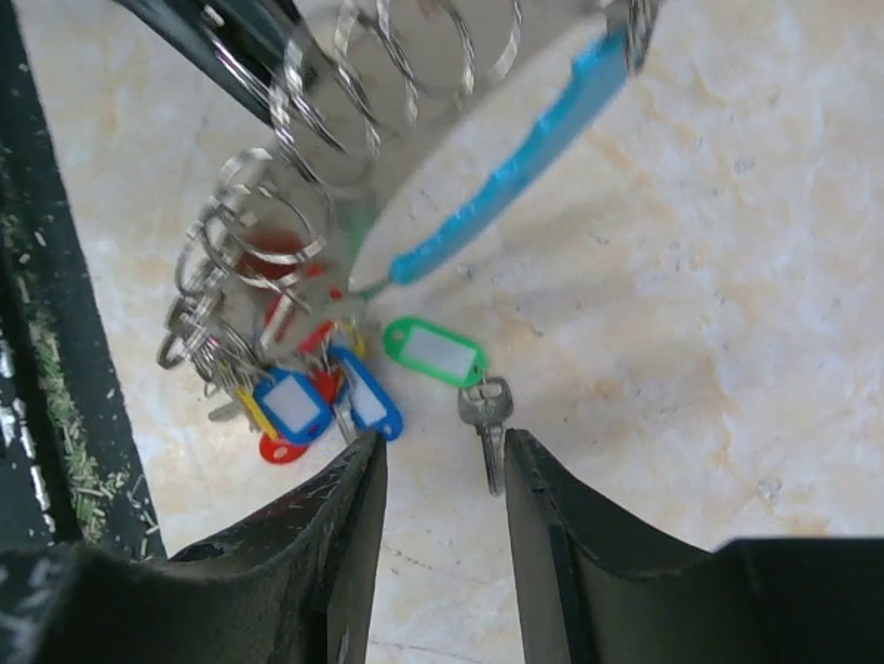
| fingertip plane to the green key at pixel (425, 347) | 9 cm. |
